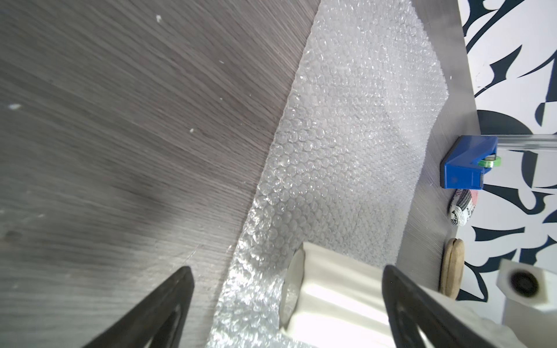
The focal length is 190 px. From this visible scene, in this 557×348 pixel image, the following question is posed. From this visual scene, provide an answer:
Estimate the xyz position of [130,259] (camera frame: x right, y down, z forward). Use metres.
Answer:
(-0.084, 0.047, 0.109)

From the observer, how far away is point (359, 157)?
0.751 ft

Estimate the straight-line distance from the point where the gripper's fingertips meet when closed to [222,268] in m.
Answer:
0.07

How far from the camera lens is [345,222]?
0.23 meters

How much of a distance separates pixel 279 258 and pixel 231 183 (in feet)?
0.27

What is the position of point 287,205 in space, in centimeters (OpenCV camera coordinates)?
(0.5, 3.1, 17.4)

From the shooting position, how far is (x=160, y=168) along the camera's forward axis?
0.11 metres

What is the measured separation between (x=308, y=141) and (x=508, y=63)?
0.64m

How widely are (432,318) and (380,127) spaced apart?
222 millimetres

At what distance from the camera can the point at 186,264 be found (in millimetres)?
128

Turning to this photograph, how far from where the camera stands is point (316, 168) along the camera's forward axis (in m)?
0.19

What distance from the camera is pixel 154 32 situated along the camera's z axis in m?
0.10

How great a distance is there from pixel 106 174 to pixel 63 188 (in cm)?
1.6

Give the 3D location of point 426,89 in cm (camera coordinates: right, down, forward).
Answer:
(24.0, -12.4, 32.3)

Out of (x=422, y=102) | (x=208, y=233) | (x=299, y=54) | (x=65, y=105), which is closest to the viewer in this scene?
(x=65, y=105)

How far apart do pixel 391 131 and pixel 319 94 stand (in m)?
0.15

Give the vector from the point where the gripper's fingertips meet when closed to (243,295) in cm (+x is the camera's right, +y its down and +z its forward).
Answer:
(-3.1, 4.5, 6.2)

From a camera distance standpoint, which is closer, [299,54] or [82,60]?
[82,60]

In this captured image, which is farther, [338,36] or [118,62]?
[338,36]

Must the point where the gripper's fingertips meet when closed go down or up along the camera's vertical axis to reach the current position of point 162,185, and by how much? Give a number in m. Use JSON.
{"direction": "up", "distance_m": 0.042}

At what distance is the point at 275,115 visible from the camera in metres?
0.16

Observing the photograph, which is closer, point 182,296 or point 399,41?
point 182,296

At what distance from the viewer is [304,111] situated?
0.560 feet

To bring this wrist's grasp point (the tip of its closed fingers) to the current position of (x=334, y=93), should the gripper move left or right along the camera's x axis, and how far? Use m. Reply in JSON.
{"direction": "right", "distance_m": 0.051}

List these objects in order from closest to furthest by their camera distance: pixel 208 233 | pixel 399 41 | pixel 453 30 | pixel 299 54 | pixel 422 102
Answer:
pixel 208 233 → pixel 299 54 → pixel 399 41 → pixel 422 102 → pixel 453 30

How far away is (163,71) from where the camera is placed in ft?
0.35
